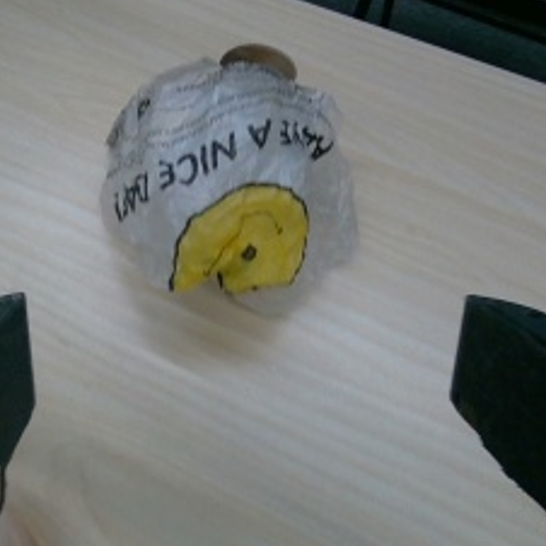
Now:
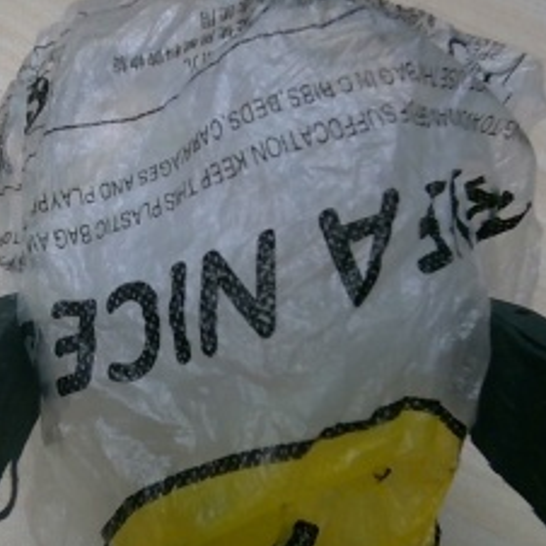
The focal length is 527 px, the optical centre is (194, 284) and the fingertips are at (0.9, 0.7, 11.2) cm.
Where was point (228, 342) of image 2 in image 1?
[221, 164]
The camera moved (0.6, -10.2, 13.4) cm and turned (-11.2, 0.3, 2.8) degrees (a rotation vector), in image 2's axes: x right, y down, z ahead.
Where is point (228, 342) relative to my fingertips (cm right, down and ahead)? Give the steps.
Same point in image 1: (221, 164)
Lens distortion: small
With the camera's turn undone = (221, 164) rotated by (11.2, -0.3, -2.8) degrees = (211, 48)
Disparity in y = 48 − 342 = -294 px
Pixels from centre = 48 − 284 = -236 px
Depth = (focal length × move down − pixels from centre × move ahead) / disparity = (527 × (-10.2) − (-236) × 13.4) / (-294) = (-5375.4 − (-3162.4)) / (-294) = -2213 / (-294) = 7.5 cm
Right of the camera = (x − centre x) × depth / focal length = (228 − 194) × 7.5 / 527 = 0.5 cm
Down from the camera = (y − centre y) × depth / focal length = (342 − 284) × 7.5 / 527 = 0.8 cm
From the fingertips = (right, down, depth) − fingertips = (0.5, 0.8, 7.5) − (0.9, 0.7, 11.2) = (-0.4, 0.1, -3.7) cm
If I closed now, would that point be between the fingertips? maybe
